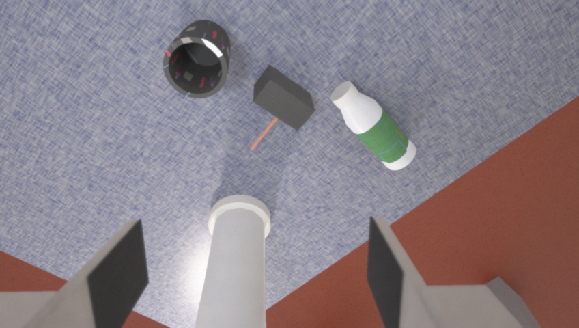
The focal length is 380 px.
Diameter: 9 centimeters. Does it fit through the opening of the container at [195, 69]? No
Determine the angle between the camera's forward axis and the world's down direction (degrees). 34
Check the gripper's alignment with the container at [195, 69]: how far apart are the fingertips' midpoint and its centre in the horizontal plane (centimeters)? 7
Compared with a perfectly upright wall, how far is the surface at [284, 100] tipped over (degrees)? 90
